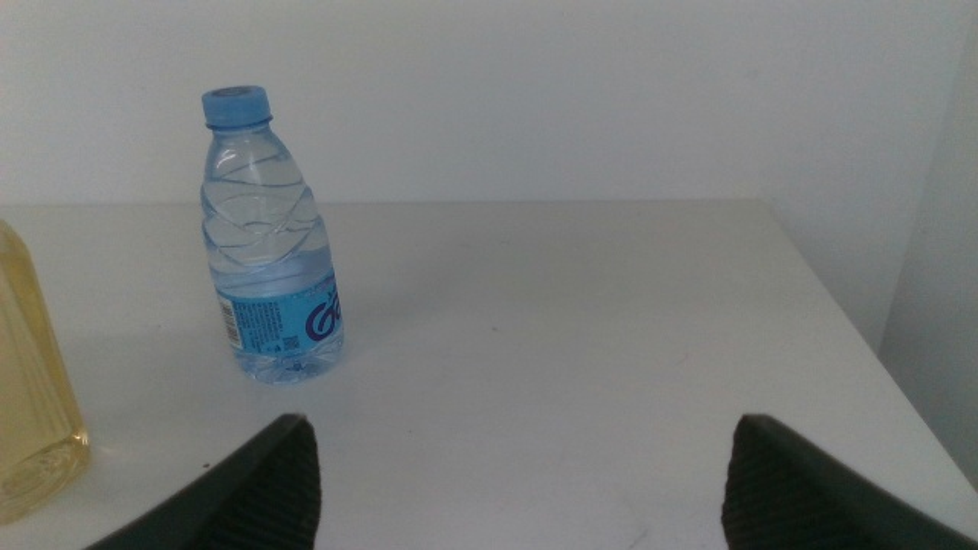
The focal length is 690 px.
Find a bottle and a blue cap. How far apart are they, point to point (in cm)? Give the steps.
Bottle: at (266, 242), depth: about 36.3 cm
Blue cap: at (236, 106), depth: about 33.8 cm
Offset across the image: about 6.5 cm
Depth offset = 36.3 - 33.8 = 2.5 cm
Straight-line distance = sqrt(offset across the image^2 + depth offset^2) = sqrt(6.5^2 + 2.5^2) = 7.0 cm
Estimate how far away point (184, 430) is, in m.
0.374
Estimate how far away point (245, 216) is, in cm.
35.7
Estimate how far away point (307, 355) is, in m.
0.398
